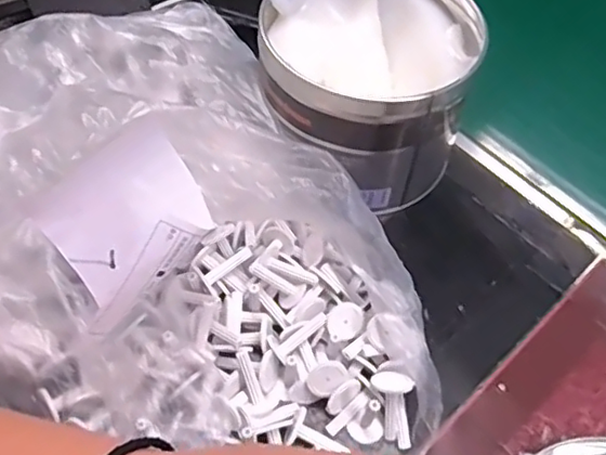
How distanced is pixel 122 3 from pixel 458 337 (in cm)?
32.2

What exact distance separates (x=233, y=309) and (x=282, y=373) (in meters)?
0.043

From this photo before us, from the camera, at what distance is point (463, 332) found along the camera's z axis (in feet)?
1.165

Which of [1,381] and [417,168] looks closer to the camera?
[1,381]

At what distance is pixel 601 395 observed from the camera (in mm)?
339

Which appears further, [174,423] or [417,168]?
[417,168]

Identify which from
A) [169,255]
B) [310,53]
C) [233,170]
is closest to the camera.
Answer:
[169,255]

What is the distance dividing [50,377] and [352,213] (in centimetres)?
17.3

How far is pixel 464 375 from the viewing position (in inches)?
13.39

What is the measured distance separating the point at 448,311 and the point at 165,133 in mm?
187

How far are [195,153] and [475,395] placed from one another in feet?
0.630

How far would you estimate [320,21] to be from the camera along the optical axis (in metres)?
0.396

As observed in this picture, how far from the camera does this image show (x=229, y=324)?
335mm

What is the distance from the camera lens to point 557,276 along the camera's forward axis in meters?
0.378

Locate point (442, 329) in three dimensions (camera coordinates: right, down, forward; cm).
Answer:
(7.8, 5.7, 35.5)

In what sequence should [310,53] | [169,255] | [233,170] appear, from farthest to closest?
[310,53], [233,170], [169,255]

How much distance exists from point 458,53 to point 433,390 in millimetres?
197

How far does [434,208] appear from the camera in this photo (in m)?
0.403

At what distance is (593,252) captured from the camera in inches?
15.29

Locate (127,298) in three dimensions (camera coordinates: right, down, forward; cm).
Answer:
(-8.1, 3.2, 29.0)

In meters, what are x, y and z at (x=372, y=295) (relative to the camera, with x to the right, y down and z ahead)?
(0.036, 0.035, 0.328)

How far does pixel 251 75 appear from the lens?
0.363 m

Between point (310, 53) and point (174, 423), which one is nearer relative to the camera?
point (174, 423)
